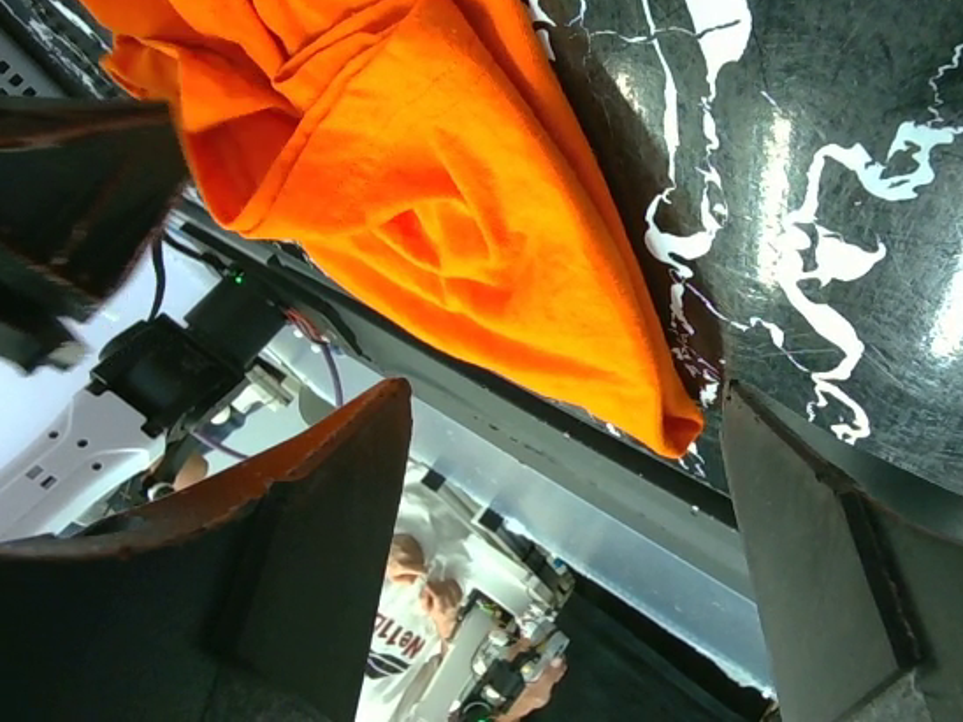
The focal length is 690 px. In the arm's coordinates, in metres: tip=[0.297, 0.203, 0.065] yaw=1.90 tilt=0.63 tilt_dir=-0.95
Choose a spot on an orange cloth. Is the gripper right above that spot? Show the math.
Orange cloth: at (334, 36)
Spot straight below the gripper: (697, 215)
Error right in the image ≈ -0.105 m
Error up in the image ≈ 0.019 m
Image right, in the arm's axes = (cos(yaw), sin(yaw)) = (cos(1.90), sin(1.90)) = (-0.323, 0.946)
Image up, in the arm's axes = (-sin(yaw), cos(yaw)) = (-0.946, -0.323)
Move = error right × image right + error up × image up = -0.105 × (-0.323, 0.946) + 0.019 × (-0.946, -0.323) = (0.016, -0.105) m
Goal = tip + move = (0.297, 0.203) + (0.016, -0.105) = (0.313, 0.098) m
Distance to move = √(0.016² + (-0.105)²) = 0.106 m
Lined up (within 0.02 m)? 0.106 ≥ 0.02, so no
